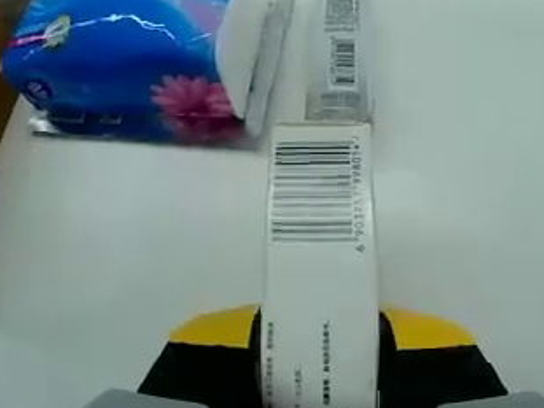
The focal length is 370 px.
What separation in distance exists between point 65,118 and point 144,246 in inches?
3.52

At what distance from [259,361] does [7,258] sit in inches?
6.78

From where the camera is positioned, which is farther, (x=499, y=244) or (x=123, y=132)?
(x=123, y=132)

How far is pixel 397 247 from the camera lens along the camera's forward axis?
14.7 cm

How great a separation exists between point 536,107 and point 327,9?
123 millimetres

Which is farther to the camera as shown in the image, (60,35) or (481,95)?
(481,95)

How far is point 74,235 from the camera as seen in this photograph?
0.171 metres

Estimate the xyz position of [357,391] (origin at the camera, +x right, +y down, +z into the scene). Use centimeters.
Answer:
(2.0, 4.7, 8.1)

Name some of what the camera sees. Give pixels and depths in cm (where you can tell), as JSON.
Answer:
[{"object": "barcode", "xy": [317, 191]}, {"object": "white table", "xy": [529, 121], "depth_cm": 15.3}, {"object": "slim white tube box", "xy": [319, 314], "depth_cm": 8.9}]

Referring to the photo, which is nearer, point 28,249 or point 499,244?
point 499,244

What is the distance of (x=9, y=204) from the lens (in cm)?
18.4

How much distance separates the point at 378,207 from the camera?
0.154 metres

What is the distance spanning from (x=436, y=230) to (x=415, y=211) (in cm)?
1.3

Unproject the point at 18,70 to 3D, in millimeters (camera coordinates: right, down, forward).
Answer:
(-134, -61, 149)

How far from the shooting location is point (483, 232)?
5.59 inches

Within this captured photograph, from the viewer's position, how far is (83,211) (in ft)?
0.572

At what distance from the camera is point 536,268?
0.433 ft

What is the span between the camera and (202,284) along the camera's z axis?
15.4 centimetres
